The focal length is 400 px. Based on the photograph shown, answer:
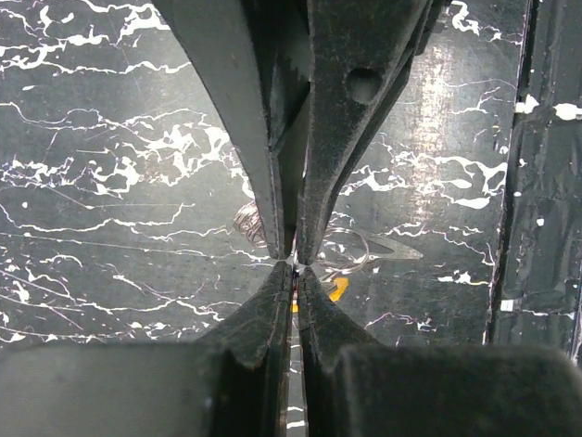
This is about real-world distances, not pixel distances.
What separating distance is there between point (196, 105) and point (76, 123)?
10.8cm

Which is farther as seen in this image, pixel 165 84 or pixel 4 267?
pixel 4 267

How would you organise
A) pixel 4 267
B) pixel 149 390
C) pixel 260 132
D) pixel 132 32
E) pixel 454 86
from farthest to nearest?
pixel 4 267, pixel 132 32, pixel 454 86, pixel 260 132, pixel 149 390

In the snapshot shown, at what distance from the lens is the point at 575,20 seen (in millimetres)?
309

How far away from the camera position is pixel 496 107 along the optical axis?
0.318m

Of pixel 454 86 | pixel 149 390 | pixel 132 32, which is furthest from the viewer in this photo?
pixel 132 32

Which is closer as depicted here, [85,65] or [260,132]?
[260,132]

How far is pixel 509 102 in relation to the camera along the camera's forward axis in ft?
1.040

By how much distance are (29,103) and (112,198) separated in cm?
11.1

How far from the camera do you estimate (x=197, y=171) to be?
345 millimetres

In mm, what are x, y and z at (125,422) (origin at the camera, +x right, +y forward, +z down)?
(-12, 30, 15)

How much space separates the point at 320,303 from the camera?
0.335 feet

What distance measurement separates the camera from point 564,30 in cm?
31.0

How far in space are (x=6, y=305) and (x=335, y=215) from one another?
1.031ft

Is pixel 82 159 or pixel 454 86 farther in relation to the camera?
pixel 82 159

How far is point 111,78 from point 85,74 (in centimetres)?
2.4

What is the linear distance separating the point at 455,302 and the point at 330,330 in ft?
0.941

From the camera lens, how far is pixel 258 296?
108 mm

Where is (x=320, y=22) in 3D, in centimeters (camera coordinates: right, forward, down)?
(0.5, 7.4, -3.6)

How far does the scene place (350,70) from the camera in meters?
0.081

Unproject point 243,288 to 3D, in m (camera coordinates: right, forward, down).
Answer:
(-0.041, 0.350, 0.061)

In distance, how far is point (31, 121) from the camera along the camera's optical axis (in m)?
0.355

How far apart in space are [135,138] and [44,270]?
0.486ft
